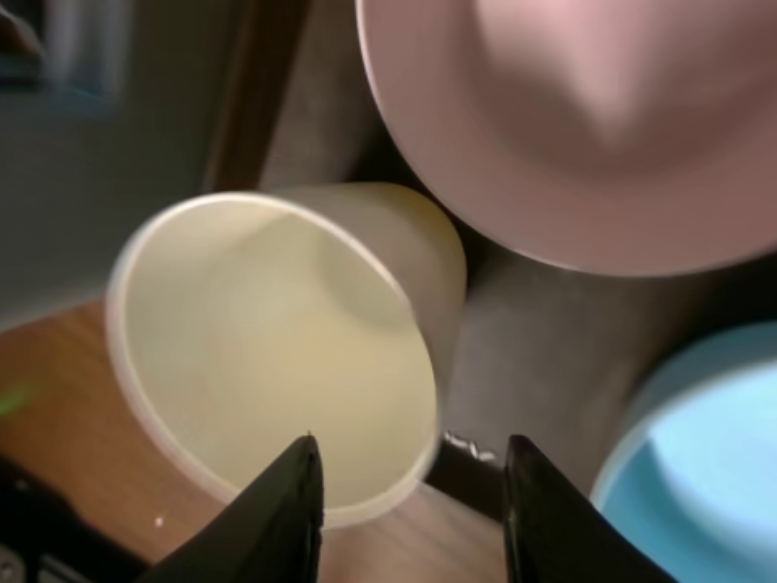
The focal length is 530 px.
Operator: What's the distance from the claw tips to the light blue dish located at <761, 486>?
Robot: about 14.7 cm
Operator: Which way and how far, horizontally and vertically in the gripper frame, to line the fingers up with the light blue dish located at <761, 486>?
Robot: right: 11.9 cm and down: 6.2 cm
